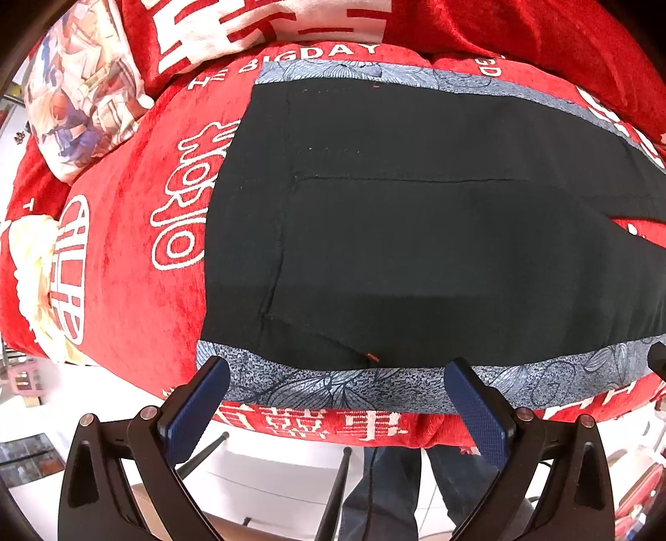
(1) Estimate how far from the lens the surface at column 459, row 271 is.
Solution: 17.4 centimeters
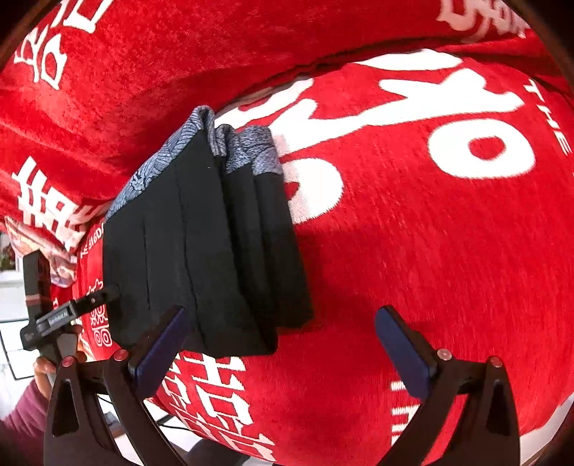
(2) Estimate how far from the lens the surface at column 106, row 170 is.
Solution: 28.3 centimeters
